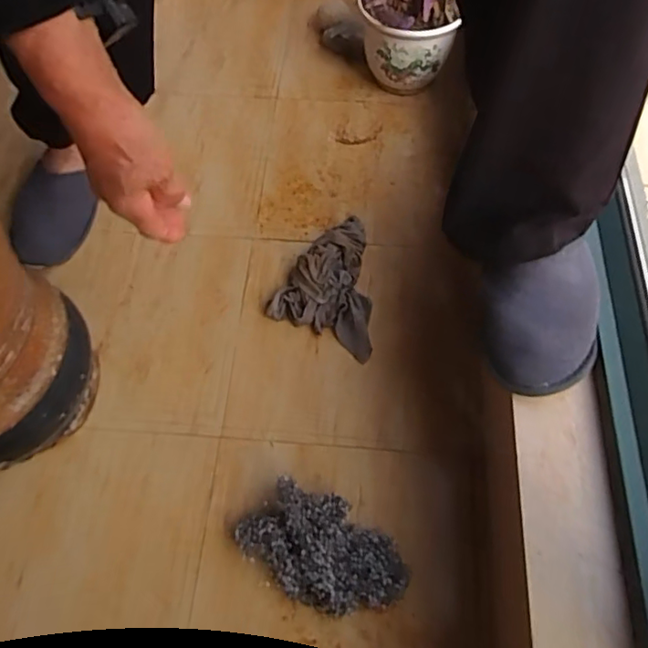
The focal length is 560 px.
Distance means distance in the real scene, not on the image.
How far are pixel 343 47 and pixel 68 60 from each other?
746mm

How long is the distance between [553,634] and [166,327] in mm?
552

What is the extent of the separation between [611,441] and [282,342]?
39.8cm

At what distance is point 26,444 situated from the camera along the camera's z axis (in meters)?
0.61

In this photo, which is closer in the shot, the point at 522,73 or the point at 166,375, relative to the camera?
the point at 522,73

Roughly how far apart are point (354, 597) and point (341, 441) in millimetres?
172

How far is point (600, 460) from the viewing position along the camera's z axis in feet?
1.63

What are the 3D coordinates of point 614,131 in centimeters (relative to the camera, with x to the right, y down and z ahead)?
(22.7, -15.0, 43.5)

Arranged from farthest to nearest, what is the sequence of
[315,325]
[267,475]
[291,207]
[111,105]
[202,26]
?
[202,26]
[291,207]
[315,325]
[267,475]
[111,105]

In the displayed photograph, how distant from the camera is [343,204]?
2.724 ft

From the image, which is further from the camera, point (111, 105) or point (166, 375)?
point (166, 375)

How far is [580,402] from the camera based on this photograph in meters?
0.52

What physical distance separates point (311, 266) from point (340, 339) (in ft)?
0.35

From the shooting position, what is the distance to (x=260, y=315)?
0.75 m

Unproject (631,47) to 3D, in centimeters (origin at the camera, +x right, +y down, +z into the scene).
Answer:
(20.6, -18.5, 37.3)

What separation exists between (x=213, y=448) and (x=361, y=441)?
0.18 m

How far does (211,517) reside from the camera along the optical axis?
0.63 metres

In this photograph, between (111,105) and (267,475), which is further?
(267,475)

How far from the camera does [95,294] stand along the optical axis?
0.77 meters

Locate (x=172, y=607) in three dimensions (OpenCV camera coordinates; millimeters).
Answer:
(-159, 298, 585)

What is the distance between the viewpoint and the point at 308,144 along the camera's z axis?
0.90m

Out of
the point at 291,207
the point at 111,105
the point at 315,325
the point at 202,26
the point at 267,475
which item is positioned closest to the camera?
the point at 111,105

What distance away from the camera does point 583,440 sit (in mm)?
506
